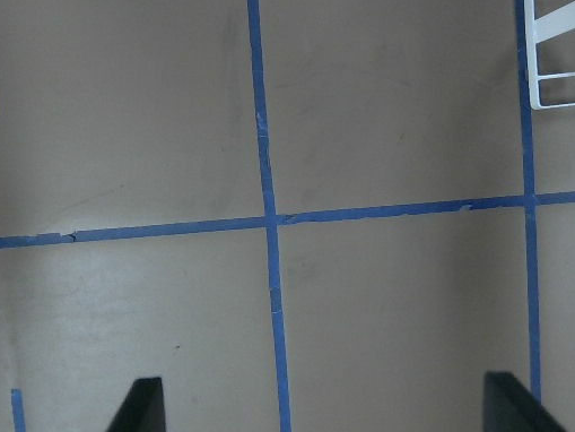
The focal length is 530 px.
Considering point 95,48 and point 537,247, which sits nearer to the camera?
point 95,48

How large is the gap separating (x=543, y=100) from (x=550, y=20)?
7.3cm

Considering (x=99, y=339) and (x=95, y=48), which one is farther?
(x=99, y=339)

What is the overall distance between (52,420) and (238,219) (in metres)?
0.26

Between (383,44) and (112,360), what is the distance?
14.82 inches

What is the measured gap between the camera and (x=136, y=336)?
0.48m

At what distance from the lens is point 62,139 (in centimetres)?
46.2

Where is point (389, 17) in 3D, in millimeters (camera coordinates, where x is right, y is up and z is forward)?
(90, 175, 459)

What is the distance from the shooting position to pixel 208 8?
0.45 meters

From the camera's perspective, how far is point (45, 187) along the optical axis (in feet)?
1.53

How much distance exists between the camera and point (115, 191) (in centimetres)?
46.9

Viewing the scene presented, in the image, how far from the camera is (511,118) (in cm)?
47.3

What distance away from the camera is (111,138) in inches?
18.24

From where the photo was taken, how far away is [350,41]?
0.46 m

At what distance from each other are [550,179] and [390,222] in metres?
0.15

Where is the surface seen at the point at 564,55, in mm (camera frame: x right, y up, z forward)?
(247, 143, 467)

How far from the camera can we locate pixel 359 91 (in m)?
0.47

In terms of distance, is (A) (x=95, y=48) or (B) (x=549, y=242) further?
(B) (x=549, y=242)

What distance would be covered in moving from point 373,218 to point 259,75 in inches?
6.48

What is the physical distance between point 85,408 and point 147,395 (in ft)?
1.34

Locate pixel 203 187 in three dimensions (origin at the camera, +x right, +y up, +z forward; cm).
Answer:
(-7.5, 2.6, 47.1)
